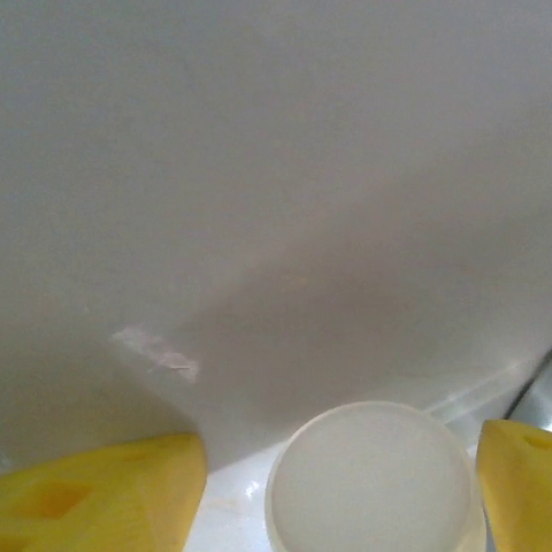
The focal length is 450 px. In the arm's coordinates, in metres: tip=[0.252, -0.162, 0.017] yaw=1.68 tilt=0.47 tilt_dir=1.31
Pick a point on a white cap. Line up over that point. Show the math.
White cap: at (374, 484)
Going straight down, the gripper lands at: (334, 443)
Gap right in the picture ≈ 0.000 m
Gap up in the picture ≈ 0.009 m, after correcting for the viewing angle (in raw pixels, the point is below the landing spot)
Picture right, in the arm's axes = (cos(yaw), sin(yaw)) = (cos(1.68), sin(1.68)) = (-0.109, 0.994)
Picture up, in the arm's axes = (-sin(yaw), cos(yaw)) = (-0.994, -0.109)
Move = gap right × picture right + gap up × picture up = 0.000 × (-0.109, 0.994) + 0.009 × (-0.994, -0.109) = (-0.009, -0.001) m
New position = tip + move = (0.252, -0.162) + (-0.009, -0.001) = (0.243, -0.163) m
Length of the move = √((-0.009)² + (-0.001)²) = 0.009 m
Lined up to begin with (within 0.02 m)? 0.009 < 0.02, so yes
